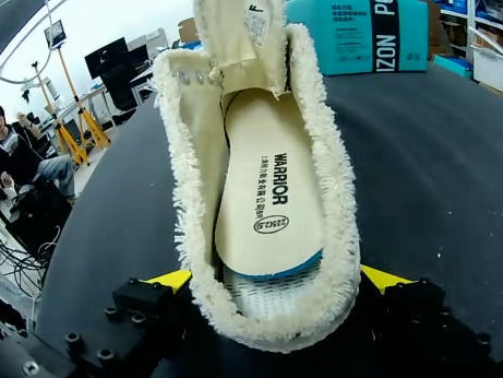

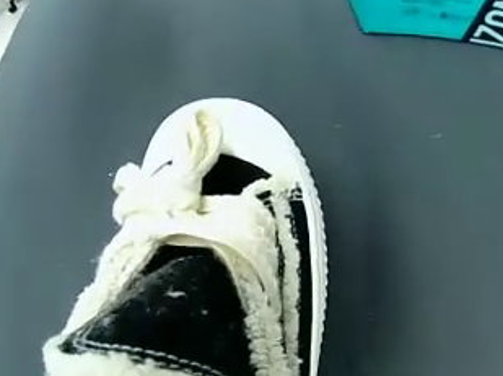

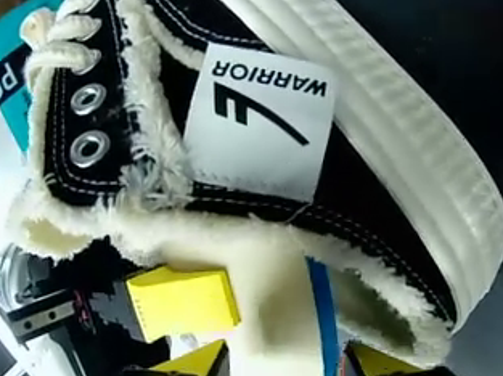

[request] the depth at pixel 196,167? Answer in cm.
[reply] Approx. 8.7 cm.
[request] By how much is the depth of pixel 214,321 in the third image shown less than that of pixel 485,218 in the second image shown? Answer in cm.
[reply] 7.4 cm.
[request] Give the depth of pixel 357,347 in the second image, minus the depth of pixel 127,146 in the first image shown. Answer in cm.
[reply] -12.0 cm.
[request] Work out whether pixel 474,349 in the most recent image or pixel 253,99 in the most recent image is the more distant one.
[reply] Pixel 474,349 in the most recent image.
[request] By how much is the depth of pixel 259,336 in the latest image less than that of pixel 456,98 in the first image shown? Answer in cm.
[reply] 11.1 cm.
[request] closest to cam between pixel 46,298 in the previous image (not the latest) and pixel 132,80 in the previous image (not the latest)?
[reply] Pixel 46,298 in the previous image (not the latest).
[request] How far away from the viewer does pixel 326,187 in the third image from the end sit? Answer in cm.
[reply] Approx. 8.0 cm.
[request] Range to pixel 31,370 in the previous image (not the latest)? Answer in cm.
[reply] Approx. 18.1 cm.
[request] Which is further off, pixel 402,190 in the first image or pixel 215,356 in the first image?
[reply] Pixel 402,190 in the first image.
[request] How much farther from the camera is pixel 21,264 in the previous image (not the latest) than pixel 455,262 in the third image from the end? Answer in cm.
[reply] 12.3 cm.
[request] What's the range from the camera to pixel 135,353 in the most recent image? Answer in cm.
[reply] Approx. 17.6 cm.
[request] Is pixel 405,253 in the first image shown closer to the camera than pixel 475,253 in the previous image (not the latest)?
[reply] Yes.
